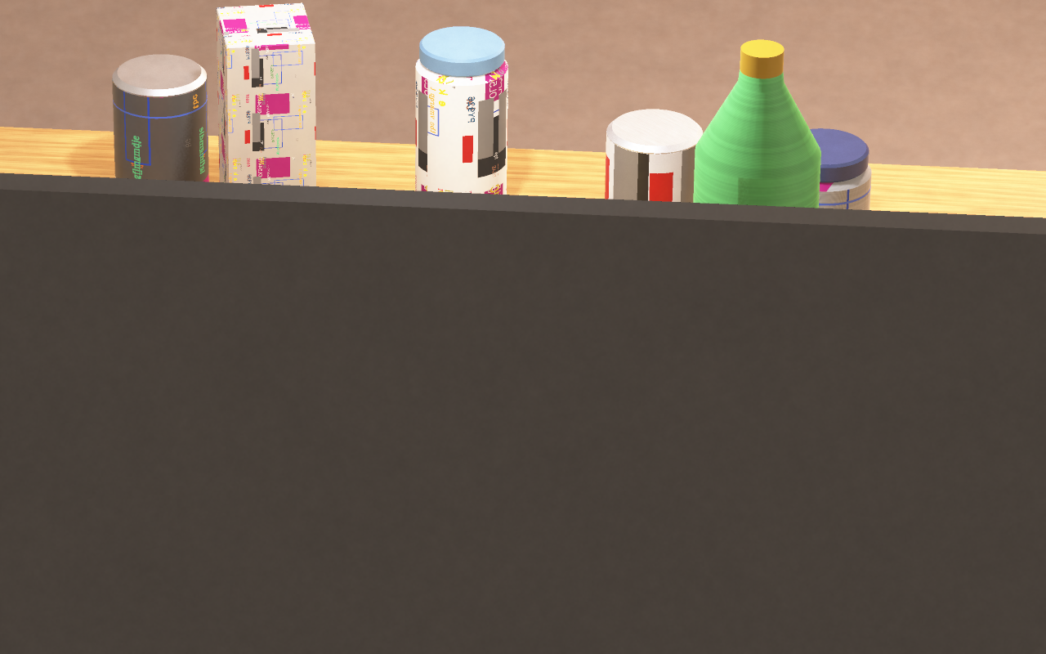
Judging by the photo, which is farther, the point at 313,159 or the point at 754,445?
the point at 313,159

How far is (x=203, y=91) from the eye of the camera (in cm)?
364.0

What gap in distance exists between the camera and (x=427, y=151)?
3.64 m

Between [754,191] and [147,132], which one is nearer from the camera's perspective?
[754,191]

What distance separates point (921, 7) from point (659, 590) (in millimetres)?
3306

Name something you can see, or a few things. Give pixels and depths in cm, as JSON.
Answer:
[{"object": "jar", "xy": [461, 112], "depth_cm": 361.0}, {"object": "box", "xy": [266, 95], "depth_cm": 352.7}]

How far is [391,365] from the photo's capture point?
100.74 inches

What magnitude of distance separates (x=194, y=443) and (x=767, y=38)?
127.28 inches

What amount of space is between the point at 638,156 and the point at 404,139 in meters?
1.96

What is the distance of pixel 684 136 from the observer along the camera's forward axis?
11.664 ft

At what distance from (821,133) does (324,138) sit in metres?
2.04

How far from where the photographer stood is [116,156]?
3666 millimetres

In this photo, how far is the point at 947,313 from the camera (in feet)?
8.27

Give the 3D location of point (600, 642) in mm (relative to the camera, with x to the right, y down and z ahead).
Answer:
(44, 178, 2633)

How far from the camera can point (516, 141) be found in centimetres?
548.7

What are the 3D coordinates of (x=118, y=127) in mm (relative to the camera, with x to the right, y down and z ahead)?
(-316, -156, 3647)

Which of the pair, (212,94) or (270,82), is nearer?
(270,82)

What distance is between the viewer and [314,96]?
353.4 cm
